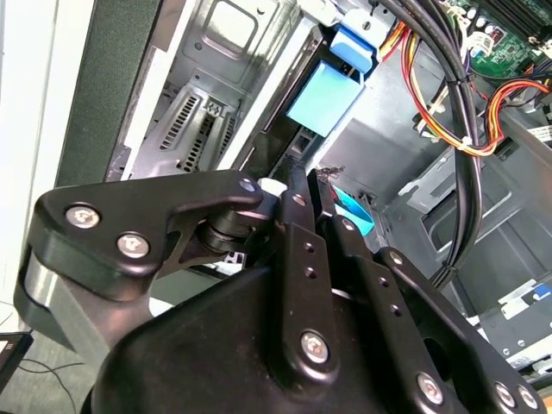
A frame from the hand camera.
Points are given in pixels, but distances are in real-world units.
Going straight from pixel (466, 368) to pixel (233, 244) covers 7.4 centimeters.
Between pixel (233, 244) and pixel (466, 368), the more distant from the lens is pixel (233, 244).
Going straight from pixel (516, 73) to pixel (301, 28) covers 22.8 centimeters.
